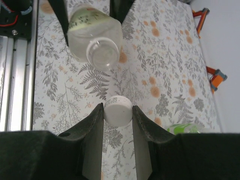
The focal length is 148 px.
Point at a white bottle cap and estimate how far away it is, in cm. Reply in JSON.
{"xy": [118, 110], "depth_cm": 12.5}
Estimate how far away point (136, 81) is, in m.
0.509
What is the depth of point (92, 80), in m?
0.442
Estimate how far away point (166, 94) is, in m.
0.553
